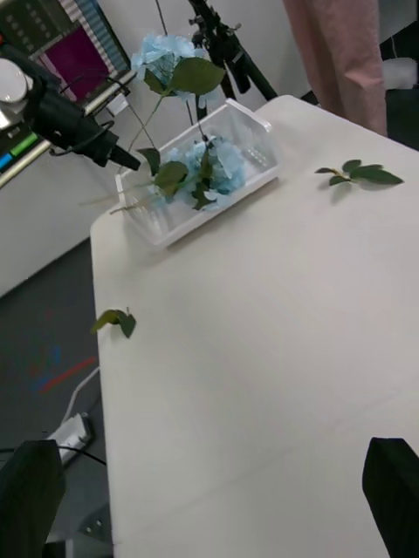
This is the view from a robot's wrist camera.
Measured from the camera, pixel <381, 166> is 643 mm away.
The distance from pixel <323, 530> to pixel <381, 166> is 595 mm.
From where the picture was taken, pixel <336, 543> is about 347 mm away.
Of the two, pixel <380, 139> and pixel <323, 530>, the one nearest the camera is pixel <323, 530>.
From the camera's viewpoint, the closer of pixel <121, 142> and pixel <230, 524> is pixel <230, 524>.
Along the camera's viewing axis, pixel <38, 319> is 2365 mm out.
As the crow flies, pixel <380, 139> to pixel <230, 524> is 729 mm.
